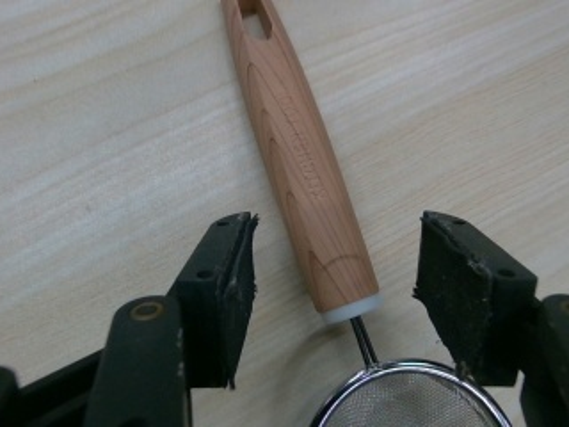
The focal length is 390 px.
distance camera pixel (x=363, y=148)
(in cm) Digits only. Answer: 14.5
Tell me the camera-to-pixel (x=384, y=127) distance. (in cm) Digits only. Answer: 14.6
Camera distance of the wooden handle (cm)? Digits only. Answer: 11.9
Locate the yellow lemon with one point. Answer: Not visible.
